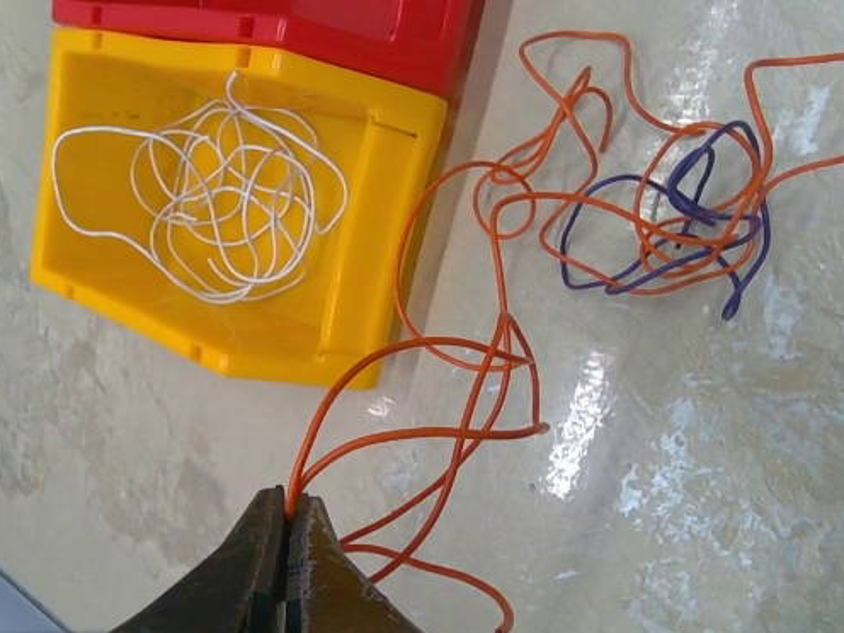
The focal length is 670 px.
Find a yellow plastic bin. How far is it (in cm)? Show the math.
Location: (378, 126)
Edges: (180, 353), (256, 49)
Span in the image = √((256 - 180)² + (353 - 49)²) = 313 px
Physical span ≈ 11.9 cm
Distance from the camera = focal length · physical span / span in the image = 670 · 11.9 / 313 = 25.5 cm
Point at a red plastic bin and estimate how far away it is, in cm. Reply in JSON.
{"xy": [402, 36], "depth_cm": 23.9}
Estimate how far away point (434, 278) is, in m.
0.29
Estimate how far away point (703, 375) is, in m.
0.23
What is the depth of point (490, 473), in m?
0.29
